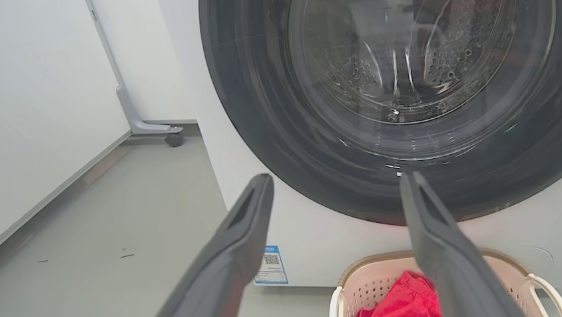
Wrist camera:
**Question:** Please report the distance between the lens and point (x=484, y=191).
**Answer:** 341 millimeters

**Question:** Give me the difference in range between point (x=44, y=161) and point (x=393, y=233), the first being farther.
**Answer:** 343 millimeters

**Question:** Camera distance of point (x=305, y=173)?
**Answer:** 403 millimeters

